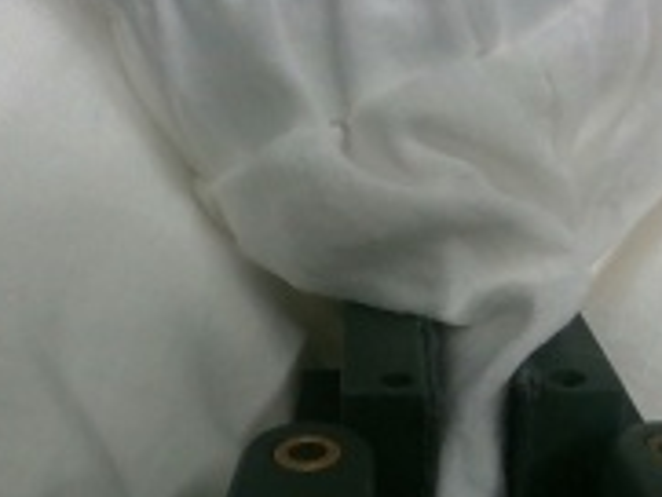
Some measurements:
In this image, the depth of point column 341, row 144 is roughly 10.7 cm.
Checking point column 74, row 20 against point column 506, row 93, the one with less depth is point column 506, row 93.
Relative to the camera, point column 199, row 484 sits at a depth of 11.1 cm.
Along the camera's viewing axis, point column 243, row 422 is 11.3 cm out.
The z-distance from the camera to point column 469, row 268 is 9.6 cm.
